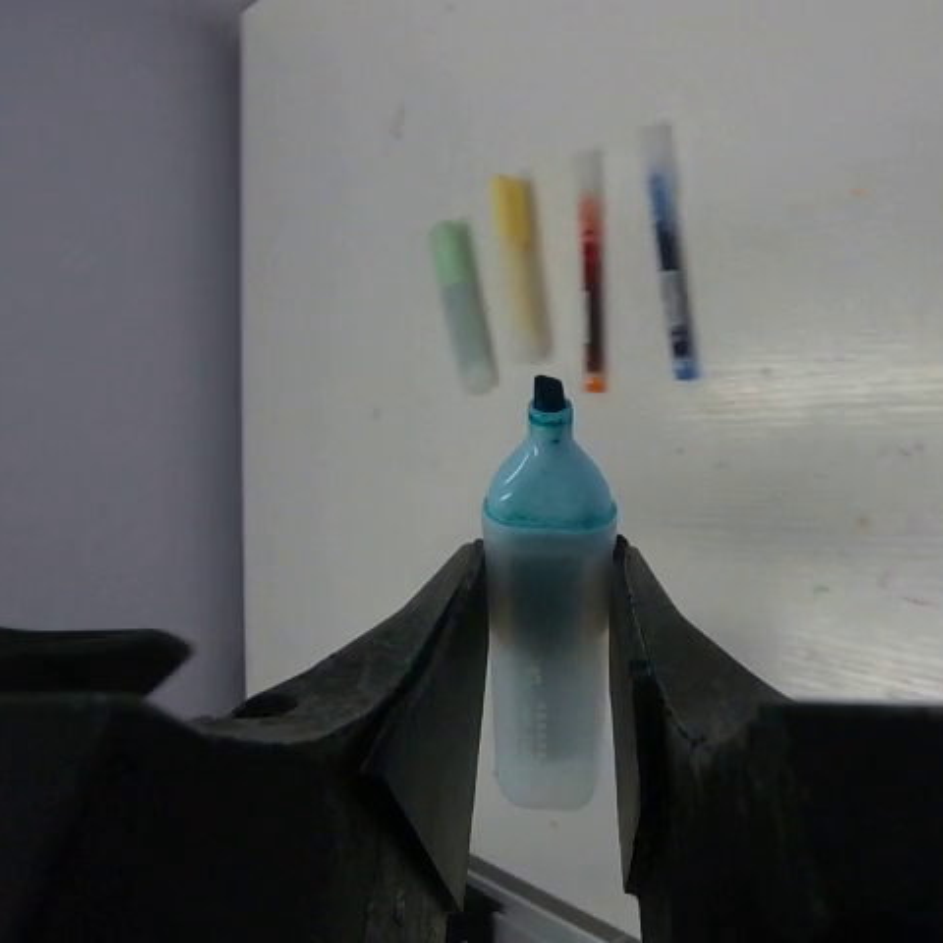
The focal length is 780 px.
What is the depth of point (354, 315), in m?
0.61
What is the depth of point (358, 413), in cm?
61.3
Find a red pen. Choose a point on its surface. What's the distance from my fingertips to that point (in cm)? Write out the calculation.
Where the fingertips would meet: pixel (550, 564), depth ≈ 14.9 cm
Red pen: pixel (586, 162), depth ≈ 45.5 cm
Forward = object depth − fingertip depth = 45.5 − 14.9 = 30.6 cm
Right of the fingertips ≈ 1.0 cm
Down from the fingertips ≈ -19.9 cm
Distance = √(forward² + right² + down²) = √(30.6² + 1.0² + (-19.9)²) = 36.5 cm
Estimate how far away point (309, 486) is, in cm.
66.4
